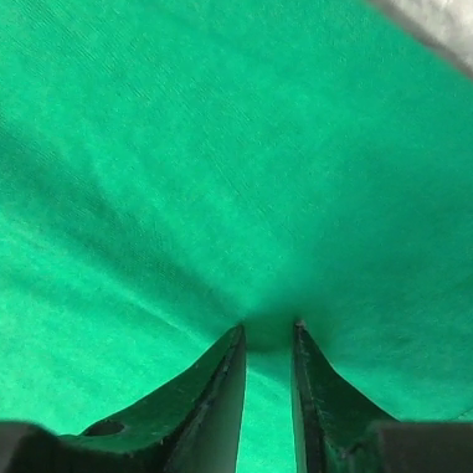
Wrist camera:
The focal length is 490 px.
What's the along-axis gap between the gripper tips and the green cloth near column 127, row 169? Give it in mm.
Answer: 19 millimeters.
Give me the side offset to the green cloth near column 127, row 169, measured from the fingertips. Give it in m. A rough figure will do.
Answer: 0.03 meters left.
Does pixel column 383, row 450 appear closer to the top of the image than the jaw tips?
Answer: No.
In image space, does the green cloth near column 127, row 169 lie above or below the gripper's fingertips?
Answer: Above.
